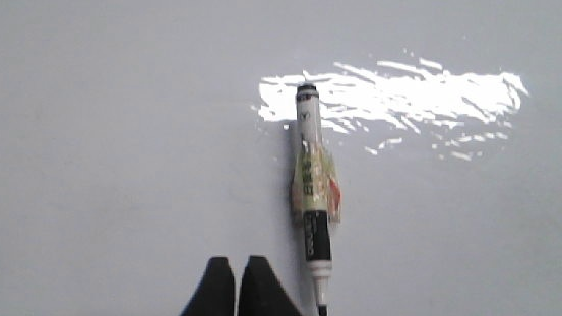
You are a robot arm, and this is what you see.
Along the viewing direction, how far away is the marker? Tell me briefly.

Close to 29.2 cm.

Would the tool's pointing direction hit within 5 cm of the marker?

nope

